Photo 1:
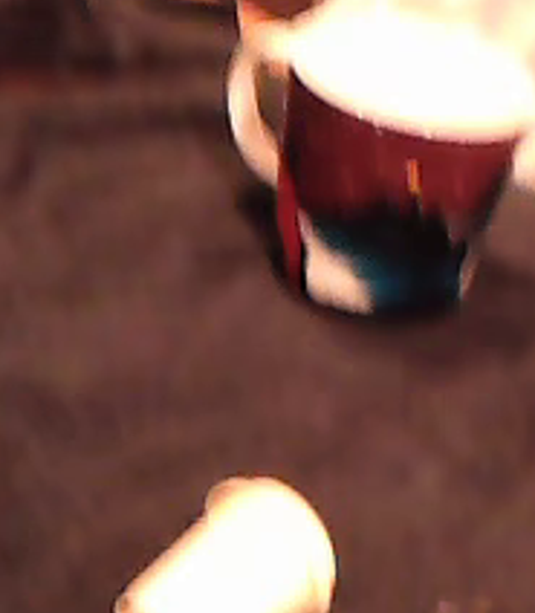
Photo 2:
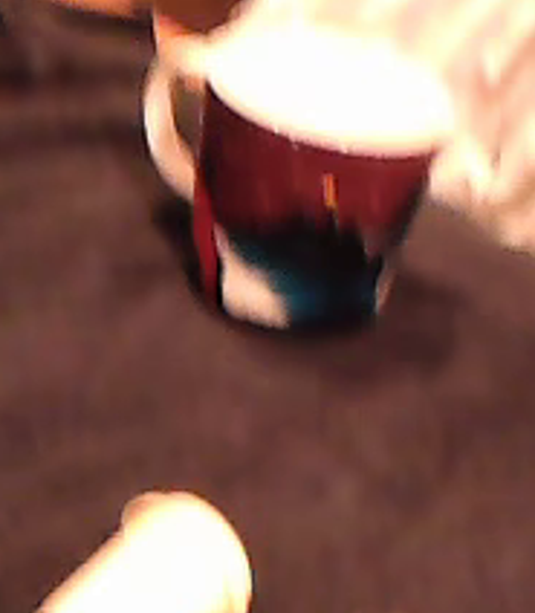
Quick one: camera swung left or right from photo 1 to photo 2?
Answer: right
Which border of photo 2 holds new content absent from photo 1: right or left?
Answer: right
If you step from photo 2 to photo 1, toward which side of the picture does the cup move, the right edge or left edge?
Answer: right edge
